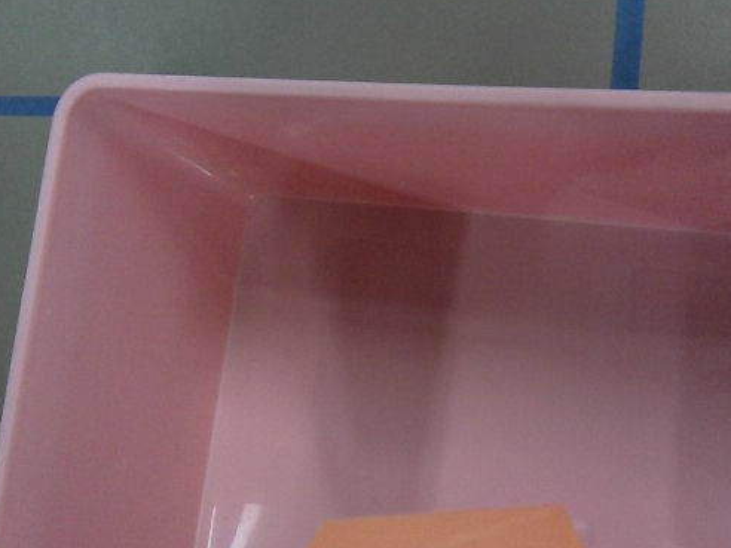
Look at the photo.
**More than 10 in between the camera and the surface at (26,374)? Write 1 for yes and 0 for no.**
0

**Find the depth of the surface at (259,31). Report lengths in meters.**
0.310 m

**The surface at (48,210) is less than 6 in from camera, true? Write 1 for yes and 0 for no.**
0

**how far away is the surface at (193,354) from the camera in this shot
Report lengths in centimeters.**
27.7 cm

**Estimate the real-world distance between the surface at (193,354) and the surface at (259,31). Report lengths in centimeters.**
14.6 cm

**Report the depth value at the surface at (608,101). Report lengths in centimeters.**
15.6 cm

